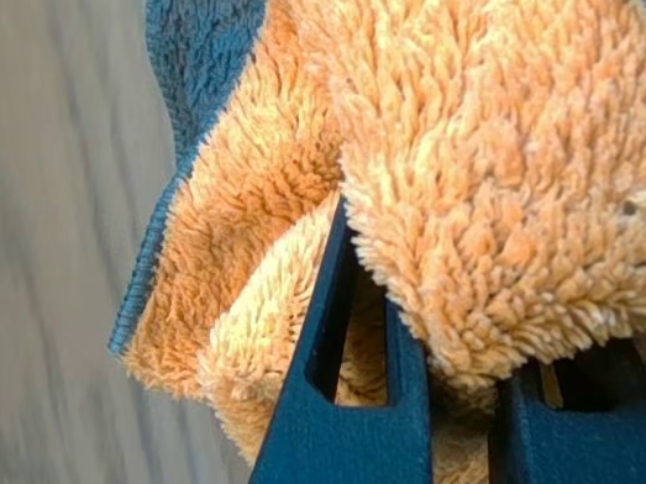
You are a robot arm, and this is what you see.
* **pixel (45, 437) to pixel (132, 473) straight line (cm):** 3.7
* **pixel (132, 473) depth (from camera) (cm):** 20.5
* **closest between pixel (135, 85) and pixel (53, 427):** pixel (135, 85)
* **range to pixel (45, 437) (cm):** 22.8
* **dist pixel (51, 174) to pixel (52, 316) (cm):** 3.9
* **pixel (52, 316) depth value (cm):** 20.5
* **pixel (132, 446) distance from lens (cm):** 20.2
